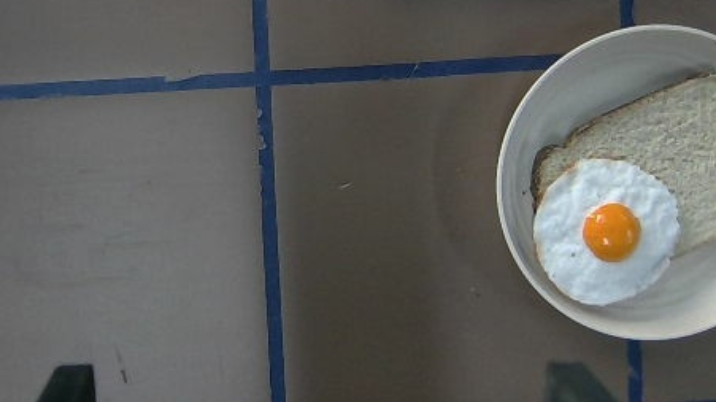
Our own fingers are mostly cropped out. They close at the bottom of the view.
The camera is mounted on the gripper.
> Does the fried egg lie closer than 21 cm to the tips of the claw? True or false?
false
